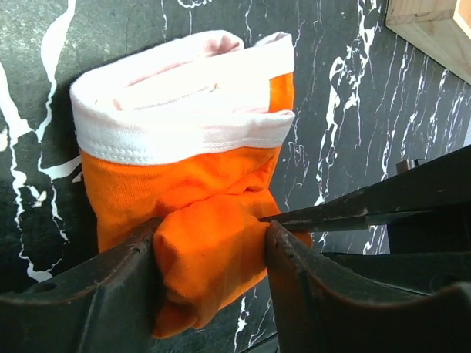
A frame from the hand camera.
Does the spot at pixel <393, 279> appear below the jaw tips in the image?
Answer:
Yes.
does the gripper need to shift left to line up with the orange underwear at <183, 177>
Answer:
Yes.
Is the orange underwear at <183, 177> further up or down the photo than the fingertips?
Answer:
In the photo, the orange underwear at <183, 177> appears further up.
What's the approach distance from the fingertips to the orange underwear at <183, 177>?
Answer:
Something like 0.5 centimetres.
